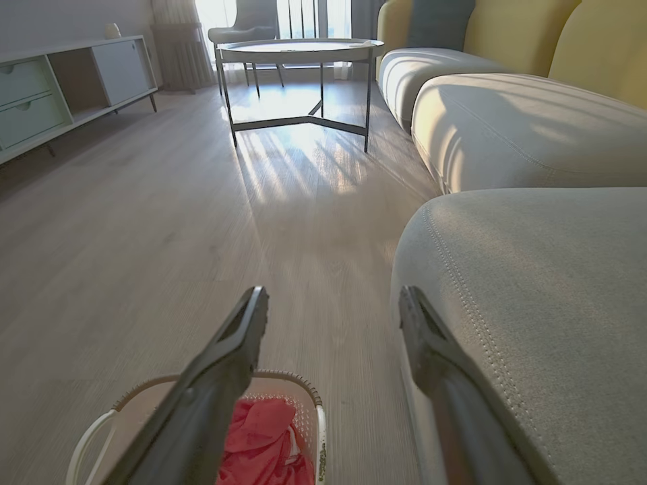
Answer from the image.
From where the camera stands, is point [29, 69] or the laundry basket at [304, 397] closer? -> laundry basket at [304, 397]
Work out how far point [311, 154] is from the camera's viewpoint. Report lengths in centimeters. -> 169.9
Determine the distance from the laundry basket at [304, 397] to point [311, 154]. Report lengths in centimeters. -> 140.4
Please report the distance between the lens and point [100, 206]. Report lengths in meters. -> 1.311
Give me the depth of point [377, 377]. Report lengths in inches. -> 25.0
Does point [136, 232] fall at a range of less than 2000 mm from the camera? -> Yep
